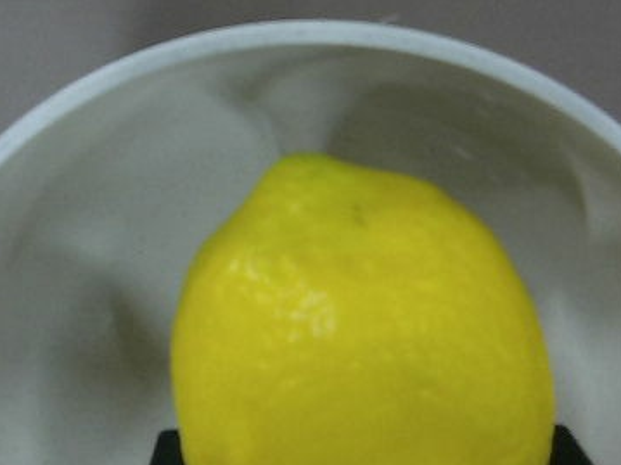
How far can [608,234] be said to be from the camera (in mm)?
157

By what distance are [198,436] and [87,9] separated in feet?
0.34

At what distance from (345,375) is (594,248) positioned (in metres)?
0.07

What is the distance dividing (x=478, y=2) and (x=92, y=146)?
9.2cm

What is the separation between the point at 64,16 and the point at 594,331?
140mm

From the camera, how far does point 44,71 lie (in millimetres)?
188

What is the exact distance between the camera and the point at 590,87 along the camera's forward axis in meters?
0.19

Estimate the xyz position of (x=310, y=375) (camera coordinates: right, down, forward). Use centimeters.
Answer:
(0.0, 2.2, 12.3)

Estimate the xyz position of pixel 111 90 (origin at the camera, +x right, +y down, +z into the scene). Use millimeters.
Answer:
(-32, -23, 127)

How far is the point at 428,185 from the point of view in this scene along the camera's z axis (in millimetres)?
142

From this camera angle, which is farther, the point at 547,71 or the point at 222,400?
the point at 547,71

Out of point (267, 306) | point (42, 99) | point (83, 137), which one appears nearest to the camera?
point (267, 306)

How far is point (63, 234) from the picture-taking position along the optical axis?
171 millimetres

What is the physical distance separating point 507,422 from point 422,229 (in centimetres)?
3.3

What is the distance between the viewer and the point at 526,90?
0.13 metres

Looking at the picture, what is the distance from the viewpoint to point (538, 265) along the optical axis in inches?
7.39

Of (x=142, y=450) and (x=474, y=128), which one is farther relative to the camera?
(x=142, y=450)

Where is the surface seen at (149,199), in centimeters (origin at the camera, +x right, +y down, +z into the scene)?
(-3.7, -0.8, 18.5)

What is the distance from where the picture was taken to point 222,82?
0.536 feet

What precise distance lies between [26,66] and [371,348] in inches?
4.55

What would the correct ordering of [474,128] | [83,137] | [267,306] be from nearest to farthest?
1. [267,306]
2. [83,137]
3. [474,128]

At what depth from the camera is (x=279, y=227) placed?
12.9cm
